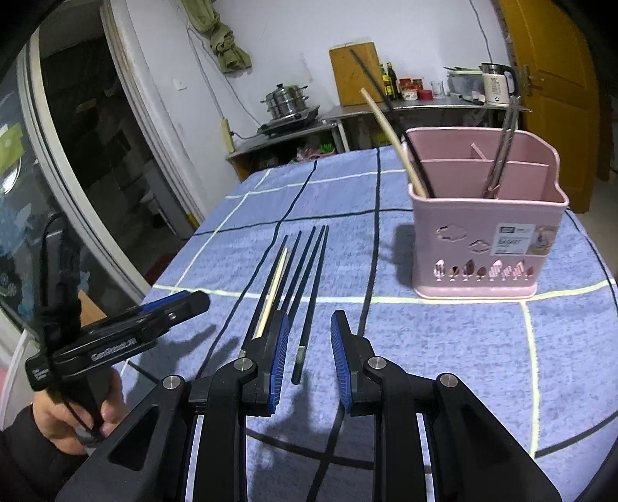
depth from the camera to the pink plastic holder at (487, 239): 147 millimetres
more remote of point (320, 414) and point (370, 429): point (320, 414)
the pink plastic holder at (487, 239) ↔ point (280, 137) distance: 1272 millimetres
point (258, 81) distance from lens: 1356 millimetres
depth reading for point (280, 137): 1193 millimetres
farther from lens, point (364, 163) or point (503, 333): point (364, 163)
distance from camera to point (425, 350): 173 millimetres
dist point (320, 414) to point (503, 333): 175 millimetres
